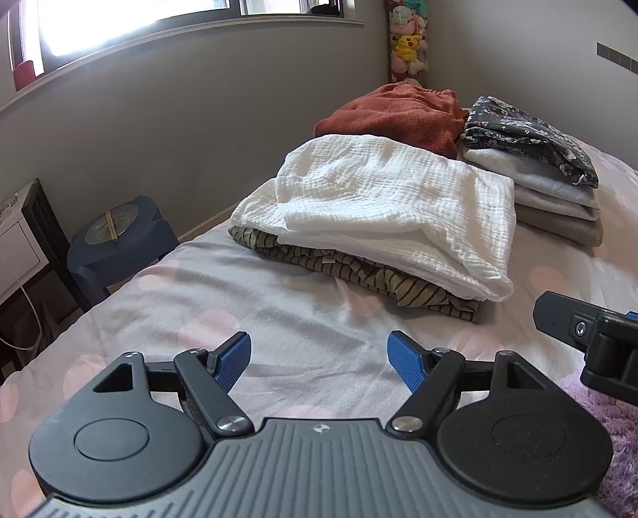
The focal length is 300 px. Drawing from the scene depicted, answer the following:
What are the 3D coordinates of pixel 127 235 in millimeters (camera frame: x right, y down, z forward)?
(-418, -67, 544)

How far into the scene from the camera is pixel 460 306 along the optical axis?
277 mm

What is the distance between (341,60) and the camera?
1382 mm

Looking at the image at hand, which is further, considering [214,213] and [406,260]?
[214,213]

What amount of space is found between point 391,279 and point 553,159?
315mm

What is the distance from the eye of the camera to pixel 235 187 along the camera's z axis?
4.297 ft

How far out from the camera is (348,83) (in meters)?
1.50

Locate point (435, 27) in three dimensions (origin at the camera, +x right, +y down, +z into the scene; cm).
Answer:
(76.4, -159.0, 138.1)

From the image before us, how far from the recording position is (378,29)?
1444mm

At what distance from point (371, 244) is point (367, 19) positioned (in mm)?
1847

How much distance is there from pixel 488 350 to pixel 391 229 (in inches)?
6.14

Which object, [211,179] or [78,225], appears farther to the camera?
[211,179]

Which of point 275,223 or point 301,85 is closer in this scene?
point 275,223

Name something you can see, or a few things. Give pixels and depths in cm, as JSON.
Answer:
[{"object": "bed", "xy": [303, 319], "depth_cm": 30.8}, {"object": "striped garment", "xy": [359, 275], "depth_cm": 32.2}]

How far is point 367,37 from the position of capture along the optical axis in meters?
1.42

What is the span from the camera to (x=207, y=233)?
46.3cm

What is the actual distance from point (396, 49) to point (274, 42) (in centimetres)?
93.7

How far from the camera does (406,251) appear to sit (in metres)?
0.29
